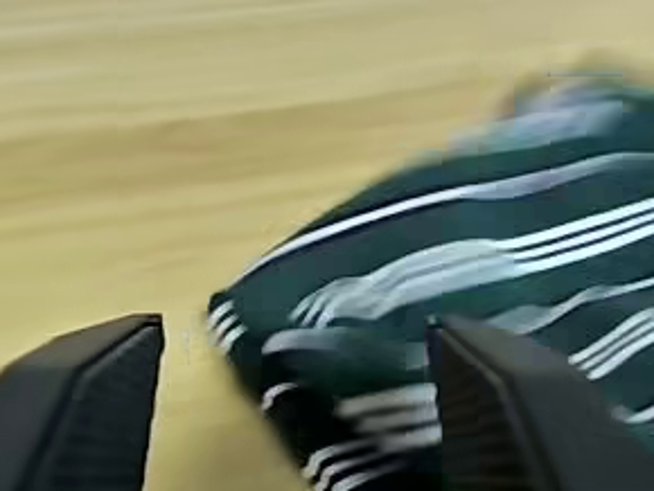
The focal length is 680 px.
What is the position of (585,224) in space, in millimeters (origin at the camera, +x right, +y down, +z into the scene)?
(65, -5, 179)

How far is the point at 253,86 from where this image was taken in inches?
8.84

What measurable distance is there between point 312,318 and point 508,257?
0.172 feet

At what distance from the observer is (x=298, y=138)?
20.8 cm

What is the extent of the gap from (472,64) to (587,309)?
0.114 metres

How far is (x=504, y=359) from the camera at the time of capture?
0.257 ft

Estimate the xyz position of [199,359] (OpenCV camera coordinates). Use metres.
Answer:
(-0.029, 0.026, 0.150)

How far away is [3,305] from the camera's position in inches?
6.08

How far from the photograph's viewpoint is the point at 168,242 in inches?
6.82

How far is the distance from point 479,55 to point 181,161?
11.7 centimetres

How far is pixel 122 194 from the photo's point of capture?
0.183 metres

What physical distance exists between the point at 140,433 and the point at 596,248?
0.128m

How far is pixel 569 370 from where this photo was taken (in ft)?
0.252

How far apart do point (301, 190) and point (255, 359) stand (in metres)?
0.060

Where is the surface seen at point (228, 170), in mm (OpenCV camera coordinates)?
(-28, -22, 195)

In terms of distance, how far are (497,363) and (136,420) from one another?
0.146 ft

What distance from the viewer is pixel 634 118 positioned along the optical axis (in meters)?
0.213

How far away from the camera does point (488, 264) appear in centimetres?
16.7
